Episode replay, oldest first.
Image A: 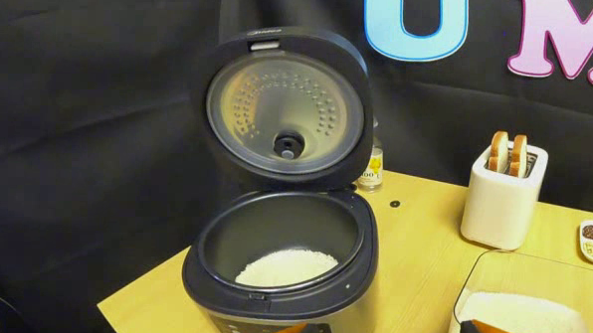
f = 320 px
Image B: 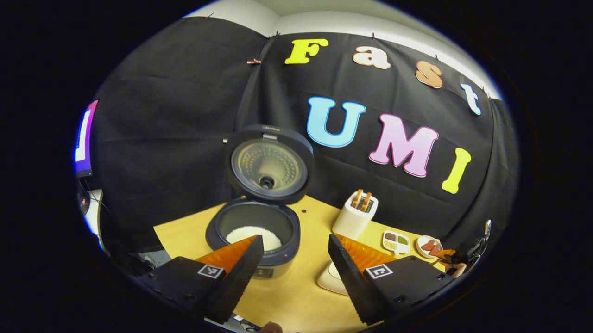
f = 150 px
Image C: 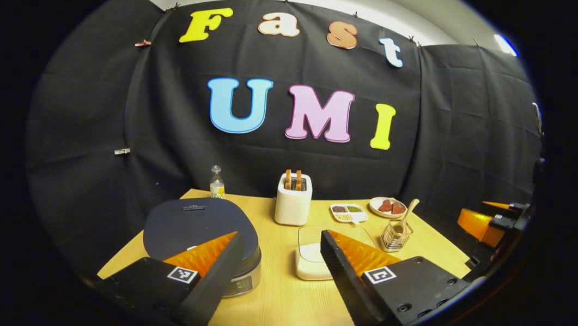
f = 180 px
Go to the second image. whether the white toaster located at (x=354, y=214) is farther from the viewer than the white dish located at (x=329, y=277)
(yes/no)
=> yes
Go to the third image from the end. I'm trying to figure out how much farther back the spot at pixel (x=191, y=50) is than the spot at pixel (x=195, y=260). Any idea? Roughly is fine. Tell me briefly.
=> Roughly 24 inches farther from the camera.
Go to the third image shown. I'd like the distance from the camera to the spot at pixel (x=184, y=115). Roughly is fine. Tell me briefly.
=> It's roughly 29 inches from the lens.
